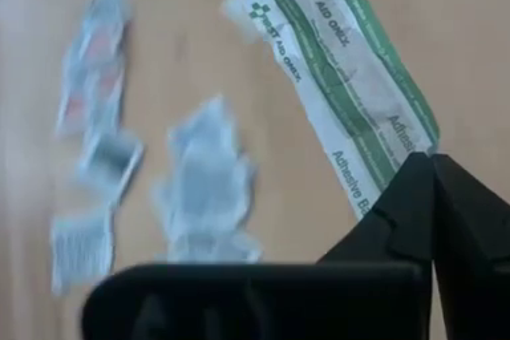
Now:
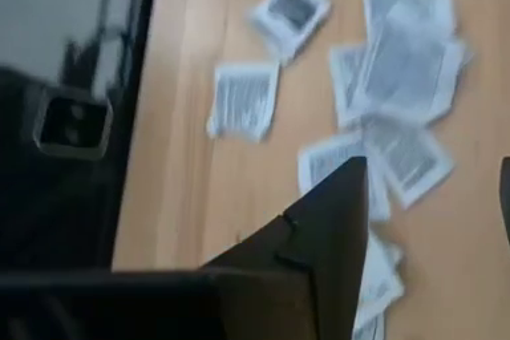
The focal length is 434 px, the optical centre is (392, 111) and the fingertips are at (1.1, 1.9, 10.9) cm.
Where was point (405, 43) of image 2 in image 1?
[204, 168]
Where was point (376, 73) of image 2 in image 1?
[187, 198]
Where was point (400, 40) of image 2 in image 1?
[200, 167]
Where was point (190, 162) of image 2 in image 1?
[41, 319]
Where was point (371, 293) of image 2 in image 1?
out of view
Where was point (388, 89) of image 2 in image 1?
[199, 207]
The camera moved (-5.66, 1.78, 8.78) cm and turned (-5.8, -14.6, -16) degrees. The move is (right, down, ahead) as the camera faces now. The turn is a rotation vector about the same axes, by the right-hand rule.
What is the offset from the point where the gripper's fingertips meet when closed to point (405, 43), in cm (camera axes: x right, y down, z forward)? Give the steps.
In image 1: (204, 168)
Lens distortion: small
With the camera's turn undone = (204, 168) rotated by (5.8, 14.6, 16) degrees = (322, 86)
Parallax in x = 322 − 405 = -83 px
Pixels from centre = 322 − 392 = -70 px
Depth = (focal length × move right − pixels from centre × move ahead) / parallax = (434 × (-5.66) − (-70) × 8.78) / (-83) = (-2456.44 − (-614.6)) / (-83) = -1841.84 / (-83) = 22.2 cm
Right of the camera = (x − centre x) × depth / focal length = (405 − 392) × 22.2 / 434 = 0.7 cm
Down from the camera = (y − centre y) × depth / focal length = (43 − 111) × 22.2 / 434 = -3.5 cm
Offset = (right, down, depth) − fingertips = (0.7, -3.5, 22.2) − (1.1, 1.9, 10.9) = (-0.4, -5.4, 11.3) cm
Between the fingers? no
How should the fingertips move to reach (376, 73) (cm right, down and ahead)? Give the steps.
In image 1: (187, 198)
Lens distortion: small
With the camera's turn undone = (187, 198) rotated by (5.8, 14.6, 16) degrees = (302, 108)
Parallax in x = 302 − 376 = -74 px
Pixels from centre = 302 − 392 = -90 px
Depth = (focal length × move right − pixels from centre × move ahead) / parallax = (434 × (-5.66) − (-90) × 8.78) / (-74) = (-2456.44 − (-790.2)) / (-74) = -1666.24 / (-74) = 22.5 cm
Right of the camera = (x − centre x) × depth / focal length = (376 − 392) × 22.5 / 434 = -0.8 cm
Down from the camera = (y − centre y) × depth / focal length = (73 − 111) × 22.5 / 434 = -2.0 cm
Offset = (right, down, depth) − fingertips = (-0.8, -2.0, 22.5) − (1.1, 1.9, 10.9) = (-1.9, -3.9, 11.6) cm
Between the fingers? no
